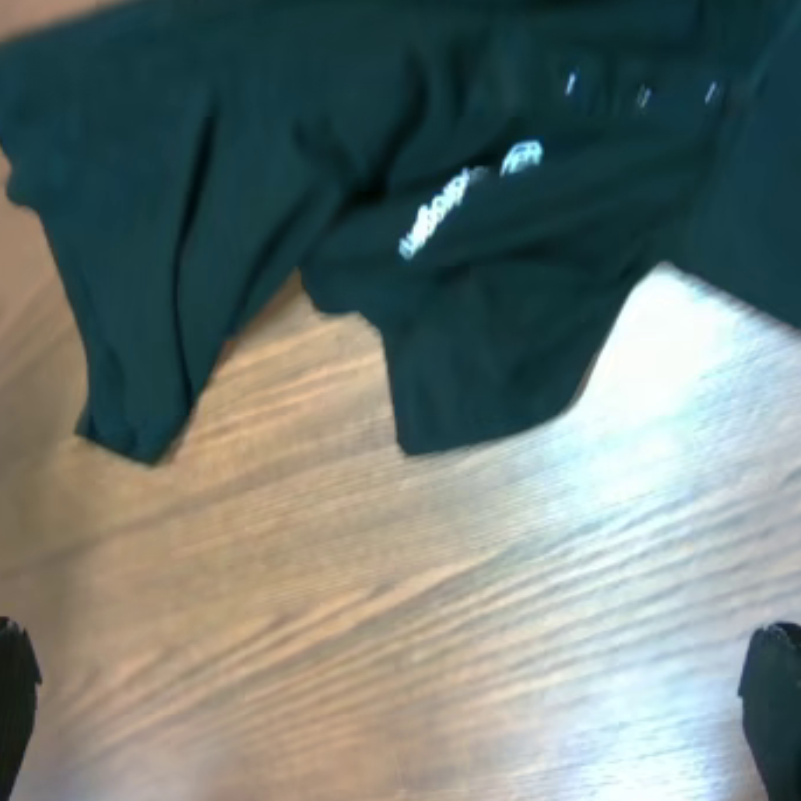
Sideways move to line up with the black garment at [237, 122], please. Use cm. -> 9.4 cm left
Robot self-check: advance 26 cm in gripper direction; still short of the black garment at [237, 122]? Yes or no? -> yes
